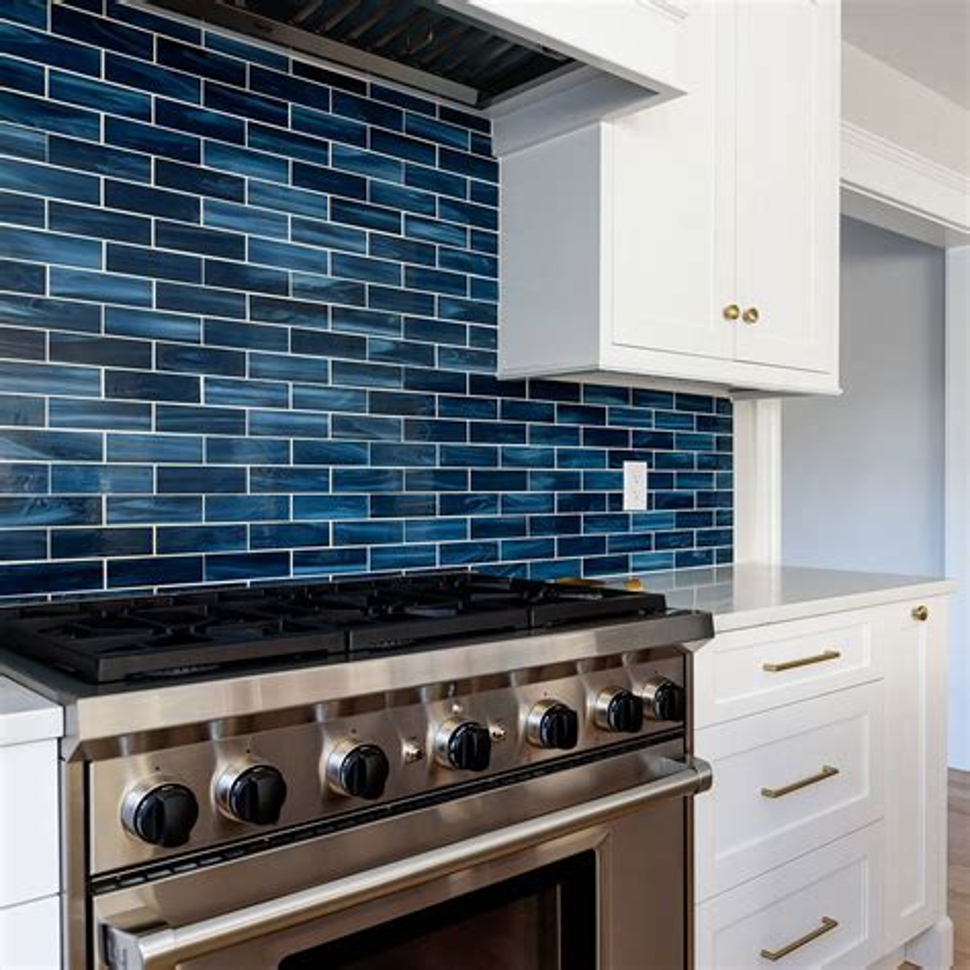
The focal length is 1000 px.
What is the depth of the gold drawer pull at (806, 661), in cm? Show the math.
Edges: (763, 670), (840, 653)
True size ≈ 15.4 cm
Size in pixels = √((840 - 763)² + (670 - 653)²) = 79 px
Depth = focal length × true size / size in pixels = 1000 × 15.4 / 79 = 194.9 cm
